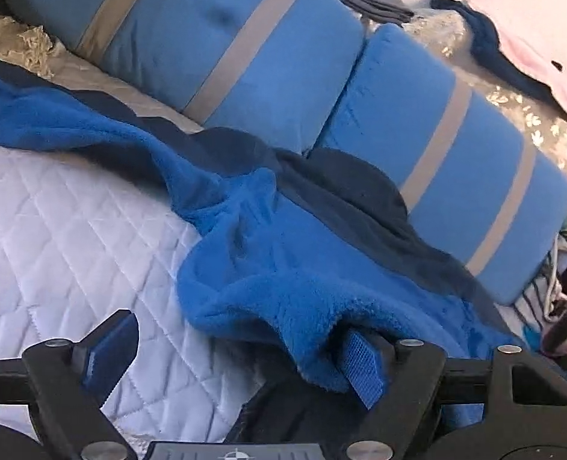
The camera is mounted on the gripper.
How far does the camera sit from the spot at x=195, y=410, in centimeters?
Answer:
27.1
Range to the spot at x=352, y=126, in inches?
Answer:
28.3
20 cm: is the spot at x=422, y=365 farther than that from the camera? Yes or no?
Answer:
no
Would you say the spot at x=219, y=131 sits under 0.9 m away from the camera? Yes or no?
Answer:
yes
